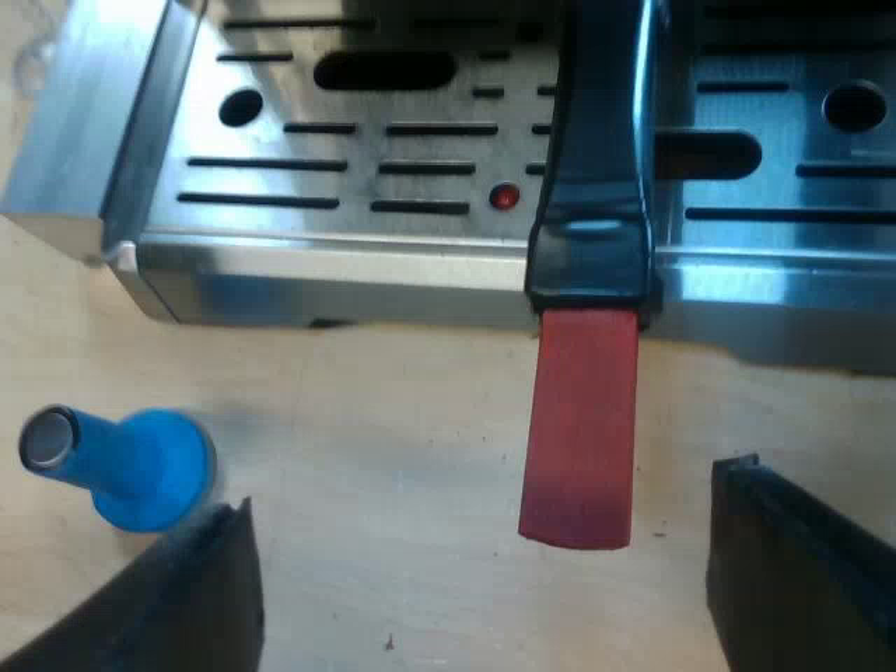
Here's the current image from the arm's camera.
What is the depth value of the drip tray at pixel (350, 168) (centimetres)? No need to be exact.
32 cm
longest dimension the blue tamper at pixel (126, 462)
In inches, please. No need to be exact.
3 in
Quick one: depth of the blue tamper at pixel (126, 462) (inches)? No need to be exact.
12 in
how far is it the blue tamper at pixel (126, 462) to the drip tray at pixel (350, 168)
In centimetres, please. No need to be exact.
14 cm
